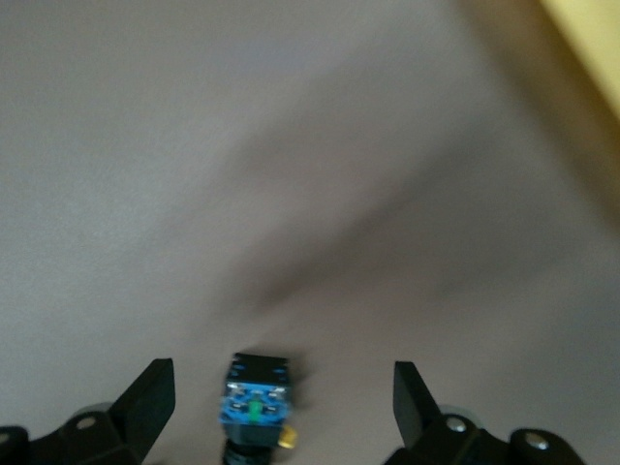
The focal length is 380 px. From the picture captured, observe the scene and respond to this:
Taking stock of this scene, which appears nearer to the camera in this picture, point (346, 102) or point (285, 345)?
point (346, 102)

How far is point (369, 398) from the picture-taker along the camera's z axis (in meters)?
0.230

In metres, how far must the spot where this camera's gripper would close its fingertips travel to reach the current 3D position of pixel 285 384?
0.042

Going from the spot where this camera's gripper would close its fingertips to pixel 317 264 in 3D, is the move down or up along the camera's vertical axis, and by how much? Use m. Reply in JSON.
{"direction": "up", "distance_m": 0.042}

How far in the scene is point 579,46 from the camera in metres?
0.193

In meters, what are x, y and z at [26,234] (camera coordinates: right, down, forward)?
(-0.152, 0.000, 0.198)

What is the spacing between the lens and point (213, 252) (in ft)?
0.676

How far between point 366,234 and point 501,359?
0.118m

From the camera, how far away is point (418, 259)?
214 millimetres

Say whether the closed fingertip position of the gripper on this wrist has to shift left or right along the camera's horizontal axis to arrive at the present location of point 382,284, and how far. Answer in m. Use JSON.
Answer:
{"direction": "right", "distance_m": 0.051}

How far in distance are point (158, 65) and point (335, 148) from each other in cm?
9.8

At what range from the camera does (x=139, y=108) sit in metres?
0.189

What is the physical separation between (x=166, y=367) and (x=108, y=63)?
0.489 ft

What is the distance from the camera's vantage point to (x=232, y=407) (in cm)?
19.5

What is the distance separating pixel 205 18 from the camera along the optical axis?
7.21 inches

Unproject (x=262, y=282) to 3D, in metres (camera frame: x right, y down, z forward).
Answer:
(-0.028, 0.027, 0.211)

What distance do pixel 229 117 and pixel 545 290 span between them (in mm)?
208

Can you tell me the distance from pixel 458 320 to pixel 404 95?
0.437ft

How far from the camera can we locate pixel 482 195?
0.209 m

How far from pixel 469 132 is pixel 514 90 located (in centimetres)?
3.2

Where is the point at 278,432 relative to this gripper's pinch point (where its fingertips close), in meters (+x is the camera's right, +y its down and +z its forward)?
(-0.007, 0.046, 0.035)

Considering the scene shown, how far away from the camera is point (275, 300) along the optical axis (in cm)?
21.4

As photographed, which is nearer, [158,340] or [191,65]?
[191,65]

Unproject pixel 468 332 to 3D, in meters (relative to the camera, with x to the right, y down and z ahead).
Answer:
(0.094, 0.060, 0.225)
